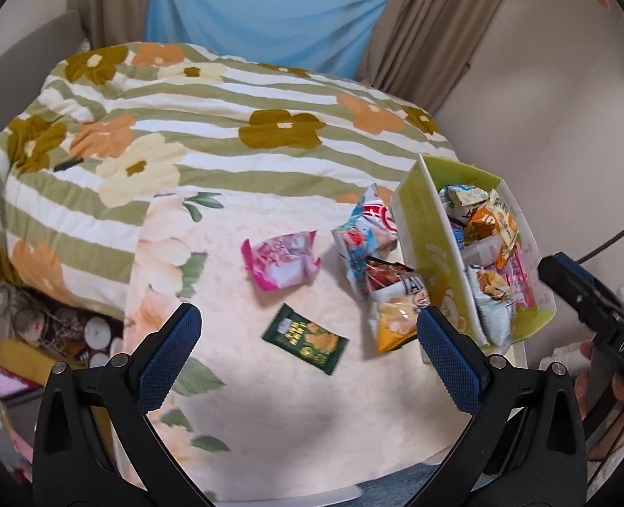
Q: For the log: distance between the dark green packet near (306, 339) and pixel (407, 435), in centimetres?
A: It comes to 21 centimetres.
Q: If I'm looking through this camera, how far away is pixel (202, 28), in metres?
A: The camera is 0.88 metres from pixel (202, 28).
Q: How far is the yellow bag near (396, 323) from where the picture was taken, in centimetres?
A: I'd estimate 28 centimetres.
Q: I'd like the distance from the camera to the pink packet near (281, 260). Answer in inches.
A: The camera is 12 inches from the pink packet near (281, 260).
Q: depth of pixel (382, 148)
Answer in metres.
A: Close to 0.87 metres.
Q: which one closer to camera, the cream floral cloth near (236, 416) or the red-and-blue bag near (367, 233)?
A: That would be the cream floral cloth.
